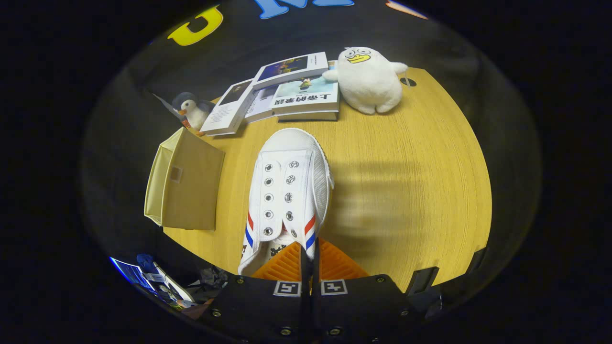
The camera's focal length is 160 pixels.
> Based on this photo, what's the distance between the beige storage box at column 187, row 183 and the desk at column 406, row 190?
a. 48.5 centimetres
b. 14.6 centimetres
c. 26.7 centimetres
a
> Is the white sneaker at column 289, row 190 located more distant from the camera compared to the beige storage box at column 187, row 183?
a. Yes
b. No
b
> Where along the depth axis is the surface at column 344, row 247, counting from the camera?
a. 26.2 centimetres
b. 11.9 centimetres
c. 57.6 centimetres
d. 5.4 centimetres
a
> depth of the surface at column 240, row 110
a. 16.0 centimetres
b. 25.5 centimetres
c. 40.8 centimetres
d. 65.3 centimetres
c
